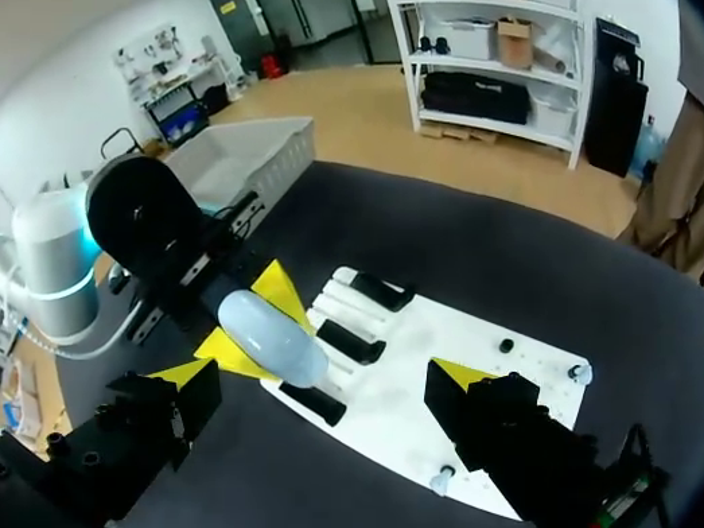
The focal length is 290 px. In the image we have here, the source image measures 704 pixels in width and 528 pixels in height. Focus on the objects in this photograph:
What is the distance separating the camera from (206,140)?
1.863 feet

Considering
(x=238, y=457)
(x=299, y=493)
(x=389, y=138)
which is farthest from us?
(x=389, y=138)

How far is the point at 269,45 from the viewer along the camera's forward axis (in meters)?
3.238

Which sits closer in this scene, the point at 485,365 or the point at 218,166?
the point at 485,365

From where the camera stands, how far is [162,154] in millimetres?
2927

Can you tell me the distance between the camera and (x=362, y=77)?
2.829 metres

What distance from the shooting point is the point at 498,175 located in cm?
142.6

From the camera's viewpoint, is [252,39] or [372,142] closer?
[372,142]

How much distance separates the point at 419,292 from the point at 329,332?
4.06 inches

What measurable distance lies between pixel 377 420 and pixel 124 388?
0.210 metres

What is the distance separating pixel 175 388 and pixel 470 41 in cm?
180.4

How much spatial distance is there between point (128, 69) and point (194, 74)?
3.604 feet

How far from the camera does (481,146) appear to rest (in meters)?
1.617

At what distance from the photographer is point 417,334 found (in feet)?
0.851

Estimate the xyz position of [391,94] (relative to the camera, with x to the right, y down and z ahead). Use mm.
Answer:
(391, -1599, 2350)

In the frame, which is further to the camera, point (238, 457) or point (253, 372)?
point (238, 457)

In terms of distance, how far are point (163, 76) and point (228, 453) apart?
15.013ft

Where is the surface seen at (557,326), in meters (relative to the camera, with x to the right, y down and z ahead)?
(0.210, 0.063, 0.230)

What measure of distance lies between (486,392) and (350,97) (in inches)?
115.71

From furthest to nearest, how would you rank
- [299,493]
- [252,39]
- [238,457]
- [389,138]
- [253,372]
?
[252,39] → [389,138] → [238,457] → [299,493] → [253,372]

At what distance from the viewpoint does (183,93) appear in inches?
119.28

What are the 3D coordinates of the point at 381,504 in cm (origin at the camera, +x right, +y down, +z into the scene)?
(2.9, 20.2, 17.6)

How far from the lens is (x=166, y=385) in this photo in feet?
0.221
